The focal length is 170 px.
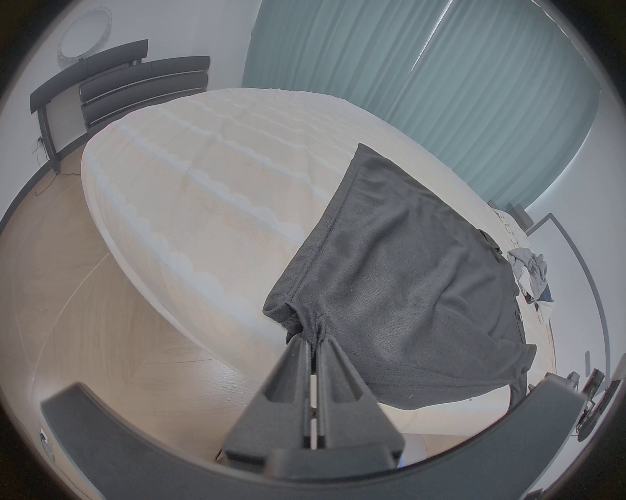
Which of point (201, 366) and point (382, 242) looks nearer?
point (382, 242)

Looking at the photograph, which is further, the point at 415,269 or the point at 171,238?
the point at 415,269

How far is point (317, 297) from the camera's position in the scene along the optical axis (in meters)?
0.115

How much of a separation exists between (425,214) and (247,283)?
289 millimetres

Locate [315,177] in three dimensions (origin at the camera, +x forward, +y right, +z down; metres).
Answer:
(0.207, 0.005, -0.093)

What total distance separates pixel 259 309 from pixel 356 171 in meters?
0.240

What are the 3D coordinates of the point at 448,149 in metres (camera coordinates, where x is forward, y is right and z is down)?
(1.100, 1.211, -0.893)

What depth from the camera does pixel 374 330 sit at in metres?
0.118

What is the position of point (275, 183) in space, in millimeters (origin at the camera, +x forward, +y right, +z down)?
(175, -40, -73)

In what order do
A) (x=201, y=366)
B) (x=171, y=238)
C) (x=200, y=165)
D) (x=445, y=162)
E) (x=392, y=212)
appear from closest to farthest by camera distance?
(x=171, y=238), (x=200, y=165), (x=392, y=212), (x=201, y=366), (x=445, y=162)

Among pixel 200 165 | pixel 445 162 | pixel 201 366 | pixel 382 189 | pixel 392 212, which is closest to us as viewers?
pixel 200 165

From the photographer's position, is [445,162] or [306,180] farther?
[445,162]

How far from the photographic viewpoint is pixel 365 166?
0.874 ft

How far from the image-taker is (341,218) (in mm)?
173

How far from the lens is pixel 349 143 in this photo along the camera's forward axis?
34.7 cm

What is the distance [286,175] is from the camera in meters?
0.189

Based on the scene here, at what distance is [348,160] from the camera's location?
272 millimetres

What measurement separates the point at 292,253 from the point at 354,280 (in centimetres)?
5.5

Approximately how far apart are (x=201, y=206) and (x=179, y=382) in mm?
511

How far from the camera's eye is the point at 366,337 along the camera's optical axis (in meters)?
0.113

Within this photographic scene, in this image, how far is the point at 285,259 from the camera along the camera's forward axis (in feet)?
0.436

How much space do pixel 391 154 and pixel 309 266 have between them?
469mm

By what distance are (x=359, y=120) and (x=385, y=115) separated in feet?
3.243
